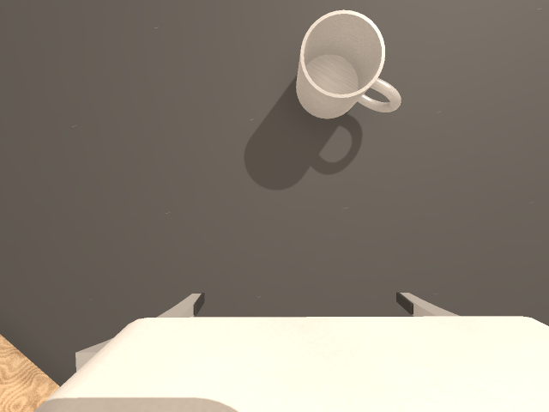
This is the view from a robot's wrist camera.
Prompt: distance from camera to the spot at pixel [307, 219]? Roughly is fine.
Response: approximately 0.34m

Prompt: Could you estimate how far the mug seen at [342, 66] is from the camera? Roughly is fine.
Response: approximately 0.32m

Prompt: From the camera, how far is the spot at pixel [391, 29]? Roughly is fine.
Response: approximately 0.32m

Prompt: how far apart the spot at pixel [378, 9] and the mug seen at [342, 66]
Roughly is fine.
Response: approximately 0.08m

